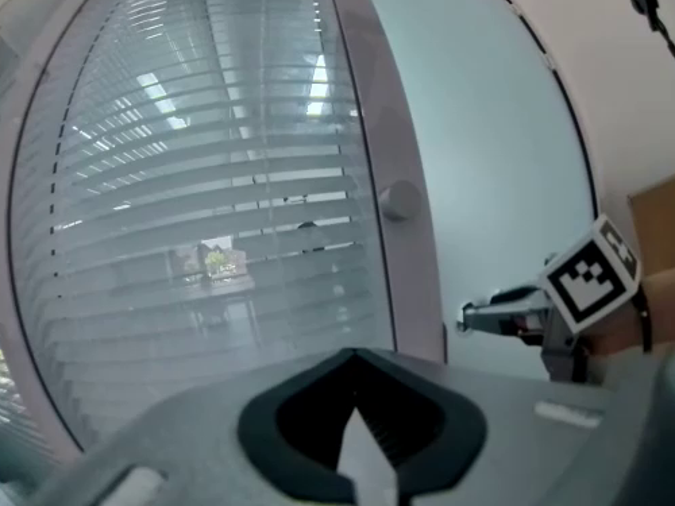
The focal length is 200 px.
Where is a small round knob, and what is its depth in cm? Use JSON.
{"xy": [400, 203], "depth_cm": 15.6}
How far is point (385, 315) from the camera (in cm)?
16.5
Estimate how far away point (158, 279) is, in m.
0.121
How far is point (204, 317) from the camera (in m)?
0.133
